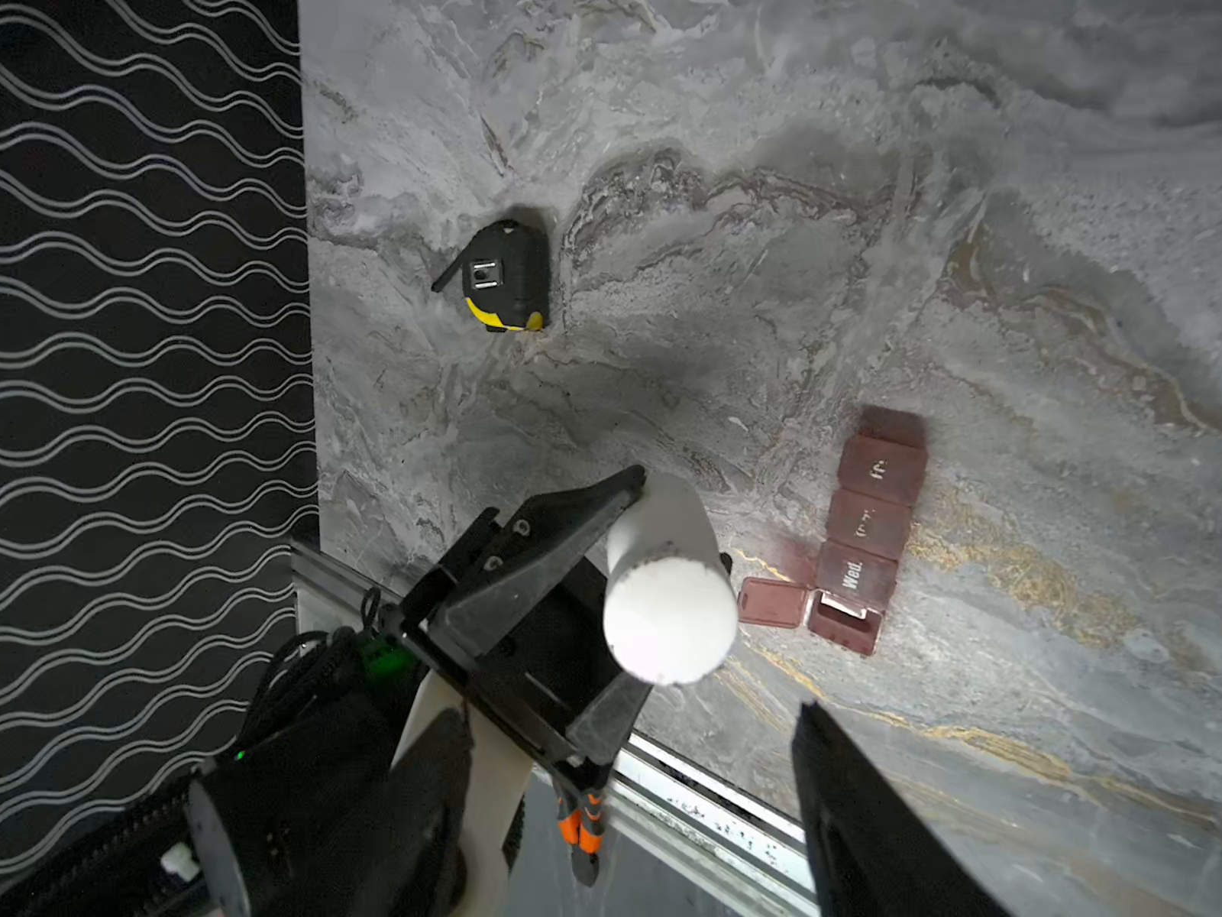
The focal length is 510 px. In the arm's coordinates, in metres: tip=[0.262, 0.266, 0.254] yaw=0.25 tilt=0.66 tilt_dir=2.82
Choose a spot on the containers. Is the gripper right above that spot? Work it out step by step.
Containers: at (868, 524)
Going straight down, the gripper lands at: (692, 668)
Gap right in the picture ≈ 0.009 m
Gap up in the picture ≈ -0.013 m (measured in the arm's xy plane; from this camera angle, the point appears above the landing spot)
Picture right, in the arm's axes = (cos(yaw), sin(yaw)) = (cos(0.25), sin(0.25)) = (0.969, 0.247)
Picture up, in the arm's axes = (-sin(yaw), cos(yaw)) = (-0.247, 0.969)
Move = gap right × picture right + gap up × picture up = 0.009 × (0.969, 0.247) + (-0.013) × (-0.247, 0.969) = (0.012, -0.010) m
Target = tip + move = (0.262, 0.266) + (0.012, -0.010) = (0.274, 0.256) m
Length of the move = √(0.012² + (-0.010)²) = 0.016 m
Lined up (within 0.02 m)? 0.016 < 0.02, so yes
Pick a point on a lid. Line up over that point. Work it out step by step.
Lid: at (773, 604)
Going straight down, the gripper lands at: (692, 668)
Gap right in the picture ≈ -0.039 m (measured in the arm's xy plane; from this camera angle, the point appears right of the landing spot)
Gap up in the picture ≈ -0.063 m (measured in the arm's xy plane; from this camera angle, the point appears above the landing spot)
Picture right, in the arm's axes = (cos(yaw), sin(yaw)) = (cos(0.25), sin(0.25)) = (0.969, 0.247)
Picture up, in the arm's axes = (-sin(yaw), cos(yaw)) = (-0.247, 0.969)
Move = gap right × picture right + gap up × picture up = -0.039 × (0.969, 0.247) + (-0.063) × (-0.247, 0.969) = (-0.022, -0.071) m
Target = tip + move = (0.262, 0.266) + (-0.022, -0.071) = (0.240, 0.195) m
Length of the move = √((-0.022)² + (-0.071)²) = 0.074 m
Already lined up (within 0.02 m)? 0.074 ≥ 0.02, so no
